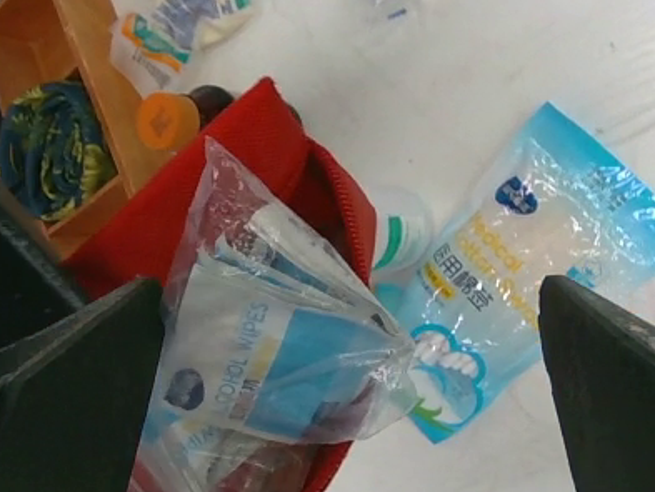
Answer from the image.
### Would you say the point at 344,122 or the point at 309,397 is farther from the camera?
point at 344,122

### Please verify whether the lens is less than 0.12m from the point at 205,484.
Nope.

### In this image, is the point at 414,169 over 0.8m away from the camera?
Nope.

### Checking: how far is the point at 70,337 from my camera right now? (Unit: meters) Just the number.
0.107

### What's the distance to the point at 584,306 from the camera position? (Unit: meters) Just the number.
0.119

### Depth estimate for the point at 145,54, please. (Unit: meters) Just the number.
0.416

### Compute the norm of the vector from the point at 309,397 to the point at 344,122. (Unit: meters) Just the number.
0.241

